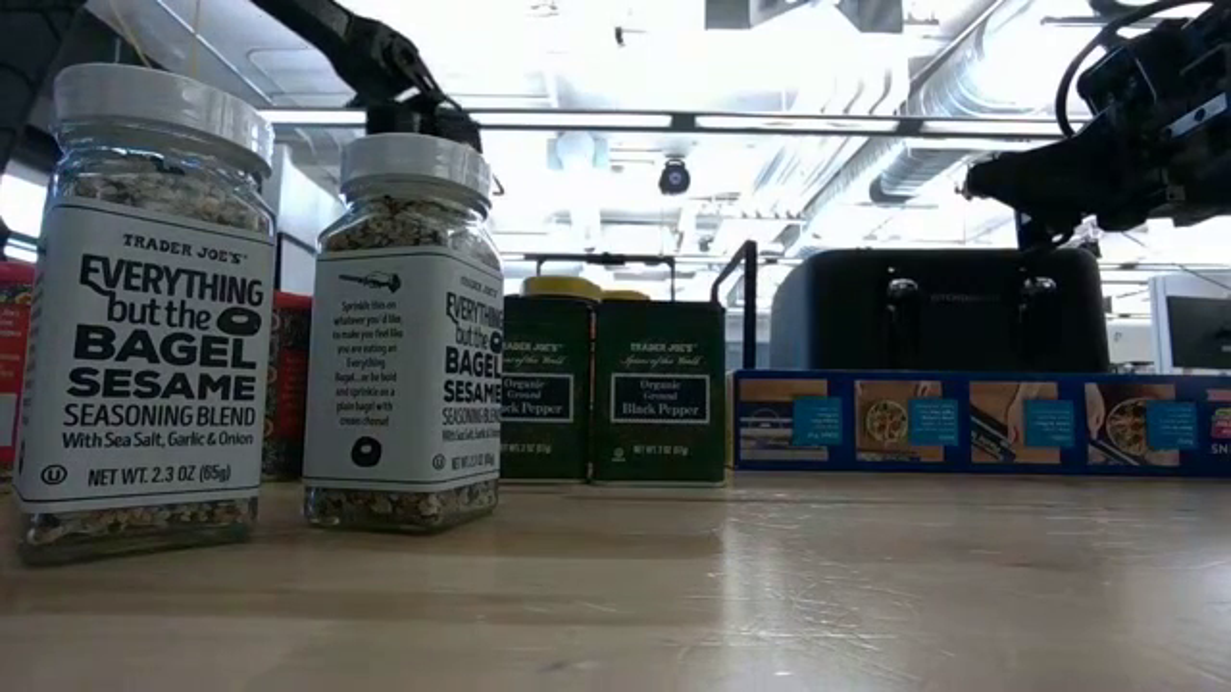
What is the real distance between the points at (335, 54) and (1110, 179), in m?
0.656
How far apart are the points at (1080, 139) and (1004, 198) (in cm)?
4.8
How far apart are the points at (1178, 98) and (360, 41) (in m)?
0.649
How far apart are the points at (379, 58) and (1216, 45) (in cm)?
63.5
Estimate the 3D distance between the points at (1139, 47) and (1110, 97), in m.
0.035
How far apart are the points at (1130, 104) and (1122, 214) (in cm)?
6.7
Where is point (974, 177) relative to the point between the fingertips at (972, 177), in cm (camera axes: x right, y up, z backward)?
-0.1, -0.1, 0.4
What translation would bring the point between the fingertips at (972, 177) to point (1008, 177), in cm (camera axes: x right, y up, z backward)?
1.6, -0.3, 1.0
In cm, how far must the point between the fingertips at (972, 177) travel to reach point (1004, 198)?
2.5
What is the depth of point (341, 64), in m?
0.640
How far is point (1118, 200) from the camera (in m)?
0.353
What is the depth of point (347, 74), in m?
0.652
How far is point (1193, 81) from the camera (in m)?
0.327
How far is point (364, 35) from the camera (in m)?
0.621
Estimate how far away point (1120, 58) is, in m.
0.381
